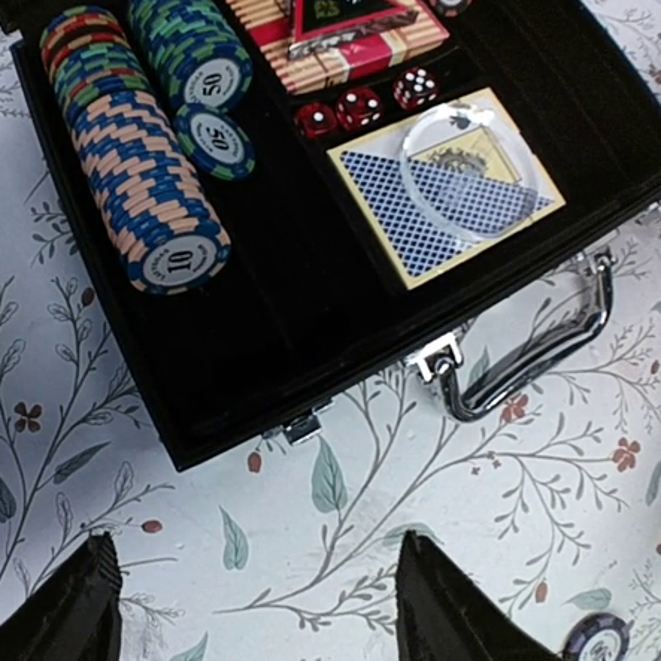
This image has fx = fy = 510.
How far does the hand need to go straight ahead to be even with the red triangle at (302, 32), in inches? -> 6.5
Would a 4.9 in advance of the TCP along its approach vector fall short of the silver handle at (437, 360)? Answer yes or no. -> no
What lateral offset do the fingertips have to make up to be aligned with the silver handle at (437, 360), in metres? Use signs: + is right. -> 0.066
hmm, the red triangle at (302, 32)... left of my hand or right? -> right
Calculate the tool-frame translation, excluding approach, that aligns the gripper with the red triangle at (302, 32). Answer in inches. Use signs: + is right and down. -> (0.7, -4.3)
